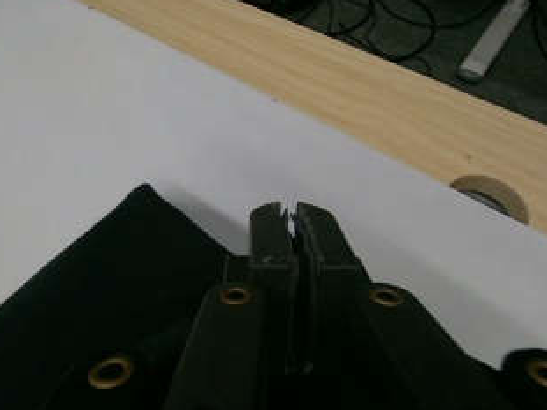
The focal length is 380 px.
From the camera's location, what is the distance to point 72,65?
292mm

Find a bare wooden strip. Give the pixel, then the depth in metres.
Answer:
(405, 92), 0.291 metres

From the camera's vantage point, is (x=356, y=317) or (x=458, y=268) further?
(x=458, y=268)

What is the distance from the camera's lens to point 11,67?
0.965 ft

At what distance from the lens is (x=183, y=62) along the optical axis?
0.287 metres

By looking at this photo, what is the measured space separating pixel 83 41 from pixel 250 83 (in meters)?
0.144

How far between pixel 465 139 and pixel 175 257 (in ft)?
0.681

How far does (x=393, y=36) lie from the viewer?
1288 millimetres

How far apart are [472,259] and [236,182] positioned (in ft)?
0.445

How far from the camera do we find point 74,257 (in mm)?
199

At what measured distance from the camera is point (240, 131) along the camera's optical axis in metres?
0.252

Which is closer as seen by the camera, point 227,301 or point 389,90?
point 227,301

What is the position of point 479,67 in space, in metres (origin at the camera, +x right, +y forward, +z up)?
(0.601, 1.155, 0.402)

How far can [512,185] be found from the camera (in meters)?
0.251

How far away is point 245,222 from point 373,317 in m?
0.156

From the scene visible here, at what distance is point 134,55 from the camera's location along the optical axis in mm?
293

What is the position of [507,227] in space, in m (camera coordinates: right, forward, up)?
(0.125, 0.212, -0.012)

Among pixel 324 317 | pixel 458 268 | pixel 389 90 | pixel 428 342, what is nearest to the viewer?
pixel 428 342

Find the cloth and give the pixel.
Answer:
(95, 303)
